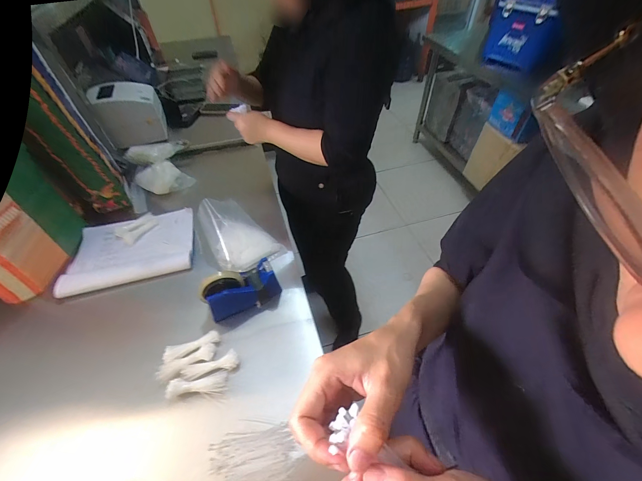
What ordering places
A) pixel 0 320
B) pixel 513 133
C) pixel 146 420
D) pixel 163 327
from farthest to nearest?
pixel 513 133, pixel 163 327, pixel 146 420, pixel 0 320

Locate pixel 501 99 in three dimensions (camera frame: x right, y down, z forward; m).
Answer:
(0.825, -0.643, 1.297)

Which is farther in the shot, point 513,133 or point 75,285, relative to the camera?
point 513,133

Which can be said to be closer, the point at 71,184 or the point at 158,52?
the point at 71,184

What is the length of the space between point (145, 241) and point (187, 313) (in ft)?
1.795

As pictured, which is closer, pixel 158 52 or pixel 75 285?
pixel 75 285

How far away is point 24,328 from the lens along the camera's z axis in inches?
31.40

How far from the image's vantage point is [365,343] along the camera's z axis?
221 mm

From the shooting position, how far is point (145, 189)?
0.927m

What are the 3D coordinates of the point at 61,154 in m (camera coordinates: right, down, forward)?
(-0.653, -0.218, 0.715)

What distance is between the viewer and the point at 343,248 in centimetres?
115.8

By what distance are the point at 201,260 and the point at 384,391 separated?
0.651m

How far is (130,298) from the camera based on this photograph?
1040 mm

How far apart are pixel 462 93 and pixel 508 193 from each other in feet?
5.484

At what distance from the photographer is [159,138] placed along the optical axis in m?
1.079

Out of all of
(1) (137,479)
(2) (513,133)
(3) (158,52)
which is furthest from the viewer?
(3) (158,52)

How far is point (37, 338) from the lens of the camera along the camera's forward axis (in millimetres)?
827

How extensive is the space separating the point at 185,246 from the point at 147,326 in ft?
1.899

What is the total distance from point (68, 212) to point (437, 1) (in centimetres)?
180.8

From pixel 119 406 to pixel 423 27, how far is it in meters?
2.717

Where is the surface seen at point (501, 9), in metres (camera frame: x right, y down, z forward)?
(0.735, -0.942, 1.156)

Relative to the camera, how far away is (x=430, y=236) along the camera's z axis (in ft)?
5.498

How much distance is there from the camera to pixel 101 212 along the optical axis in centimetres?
83.3
